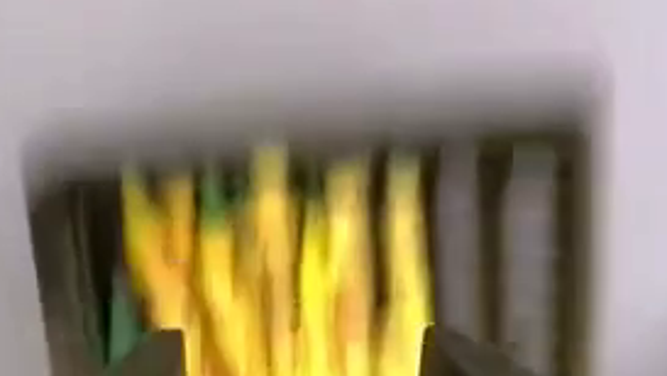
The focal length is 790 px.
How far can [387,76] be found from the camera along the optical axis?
20.4 centimetres

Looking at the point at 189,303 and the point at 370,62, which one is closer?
the point at 189,303

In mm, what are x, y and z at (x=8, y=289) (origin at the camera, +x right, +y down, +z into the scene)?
(-77, 24, 179)

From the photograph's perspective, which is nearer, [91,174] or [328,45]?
[91,174]

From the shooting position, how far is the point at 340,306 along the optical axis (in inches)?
7.53

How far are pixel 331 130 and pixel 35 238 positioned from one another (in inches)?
3.01

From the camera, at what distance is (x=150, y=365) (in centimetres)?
8.6

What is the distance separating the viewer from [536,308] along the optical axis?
0.630ft

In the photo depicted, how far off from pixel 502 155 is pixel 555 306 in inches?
1.49

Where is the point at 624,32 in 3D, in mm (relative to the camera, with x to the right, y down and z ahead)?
(77, -41, 226)

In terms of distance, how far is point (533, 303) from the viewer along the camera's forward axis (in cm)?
19.2

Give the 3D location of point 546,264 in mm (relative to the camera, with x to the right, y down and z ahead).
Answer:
(48, 18, 190)

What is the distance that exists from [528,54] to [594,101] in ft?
0.083

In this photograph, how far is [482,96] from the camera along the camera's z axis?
0.705 ft

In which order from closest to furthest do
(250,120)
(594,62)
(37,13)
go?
(37,13) → (250,120) → (594,62)

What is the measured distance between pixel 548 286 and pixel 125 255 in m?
0.098

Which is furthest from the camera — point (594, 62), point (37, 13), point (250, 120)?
point (594, 62)

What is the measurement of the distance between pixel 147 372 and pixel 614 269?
18.7 centimetres

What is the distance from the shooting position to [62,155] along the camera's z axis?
0.178 metres

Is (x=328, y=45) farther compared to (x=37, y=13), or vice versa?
(x=328, y=45)

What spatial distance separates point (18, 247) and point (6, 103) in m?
0.034

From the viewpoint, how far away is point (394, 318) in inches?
7.73

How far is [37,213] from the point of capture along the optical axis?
175mm
